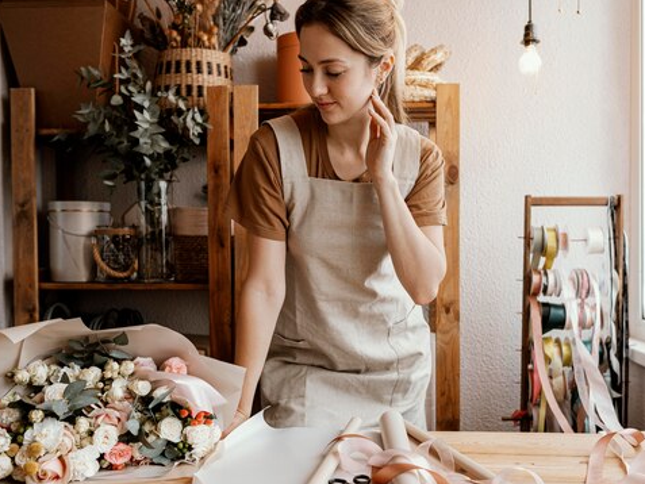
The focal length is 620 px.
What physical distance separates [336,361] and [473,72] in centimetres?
136

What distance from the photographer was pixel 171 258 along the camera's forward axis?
216 centimetres

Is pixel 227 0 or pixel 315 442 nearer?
pixel 315 442

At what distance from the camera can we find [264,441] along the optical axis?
88cm

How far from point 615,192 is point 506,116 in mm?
491

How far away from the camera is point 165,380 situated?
33.1 inches

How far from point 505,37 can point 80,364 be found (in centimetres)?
196

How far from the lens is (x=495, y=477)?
2.39ft

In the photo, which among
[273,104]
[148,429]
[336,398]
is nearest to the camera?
[148,429]

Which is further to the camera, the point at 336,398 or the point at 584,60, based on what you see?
the point at 584,60

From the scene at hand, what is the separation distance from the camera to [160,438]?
2.68ft

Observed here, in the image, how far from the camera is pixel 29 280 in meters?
2.11

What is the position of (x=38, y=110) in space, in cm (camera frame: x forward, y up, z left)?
(219, 45, 97)

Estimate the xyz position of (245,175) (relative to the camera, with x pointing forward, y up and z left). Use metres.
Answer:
(1.47, 0.16, 0.18)

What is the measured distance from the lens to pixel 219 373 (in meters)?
0.89

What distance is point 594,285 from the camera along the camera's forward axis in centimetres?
171

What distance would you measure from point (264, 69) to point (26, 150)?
2.87 ft

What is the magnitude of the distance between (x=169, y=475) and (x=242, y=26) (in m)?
1.71

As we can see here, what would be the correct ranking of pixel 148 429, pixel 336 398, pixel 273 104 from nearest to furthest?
pixel 148 429 < pixel 336 398 < pixel 273 104

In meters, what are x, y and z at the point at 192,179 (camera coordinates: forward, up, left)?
(2.38, 0.24, 0.49)

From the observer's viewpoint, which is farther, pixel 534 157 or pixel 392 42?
pixel 534 157

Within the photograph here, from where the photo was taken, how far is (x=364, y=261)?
4.72 feet

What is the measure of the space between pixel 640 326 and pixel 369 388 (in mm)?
1210
